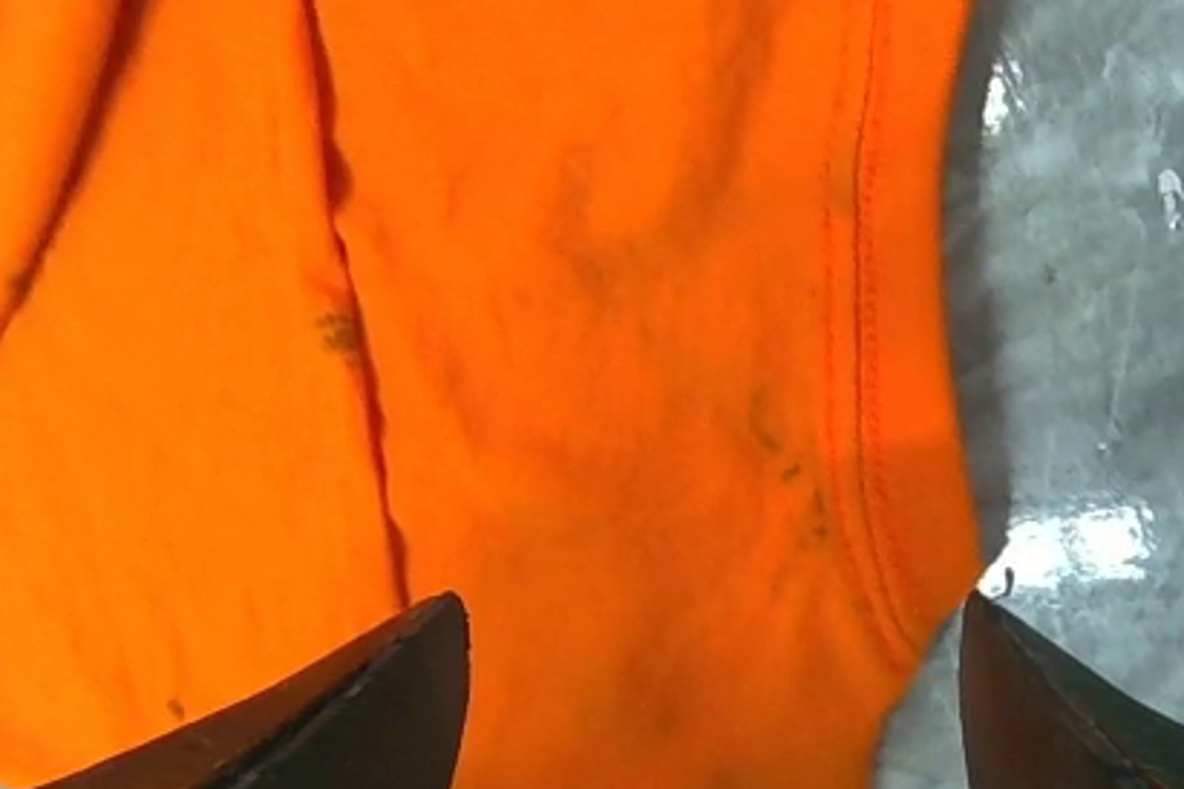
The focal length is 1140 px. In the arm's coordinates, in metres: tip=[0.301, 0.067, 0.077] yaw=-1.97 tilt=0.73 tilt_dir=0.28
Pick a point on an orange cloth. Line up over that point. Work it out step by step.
Orange cloth: pixel (352, 205)
Going straight down, the gripper lands at: (877, 504)
Error right in the image ~ -0.120 m
Error up in the image ~ 0.046 m
Image right, in the arm's axes = (cos(yaw), sin(yaw)) = (cos(-1.97), sin(-1.97)) = (-0.389, -0.921)
Image up, in the arm's axes = (-sin(yaw), cos(yaw)) = (0.921, -0.389)
Move = error right * image right + error up * image up = -0.120 * (-0.389, -0.921) + 0.046 * (0.921, -0.389) = (0.089, 0.093) m
Target = tip + move = (0.301, 0.067) + (0.089, 0.093) = (0.390, 0.160) m
Length of the move = sqrt(0.089**2 + 0.093**2) = 0.129 m
Lined up before the move (within 0.02 m)? 0.129 >= 0.02, so no
